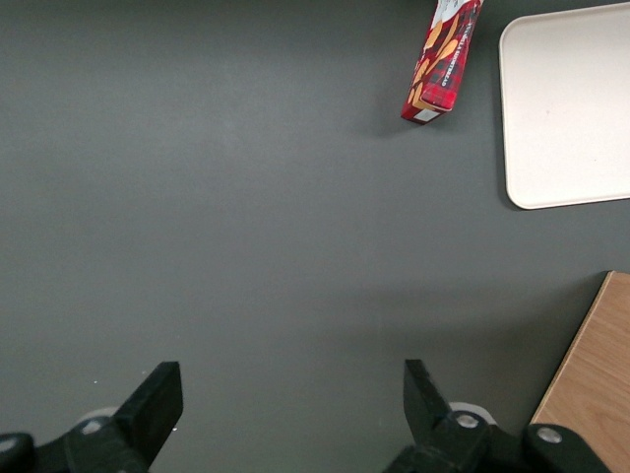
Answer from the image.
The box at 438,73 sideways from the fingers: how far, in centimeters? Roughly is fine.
right 16
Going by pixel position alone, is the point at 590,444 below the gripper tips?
yes
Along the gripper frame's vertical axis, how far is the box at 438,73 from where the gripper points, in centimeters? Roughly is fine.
up 20
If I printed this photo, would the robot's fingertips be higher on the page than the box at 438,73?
no
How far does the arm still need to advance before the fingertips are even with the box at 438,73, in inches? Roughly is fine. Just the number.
13
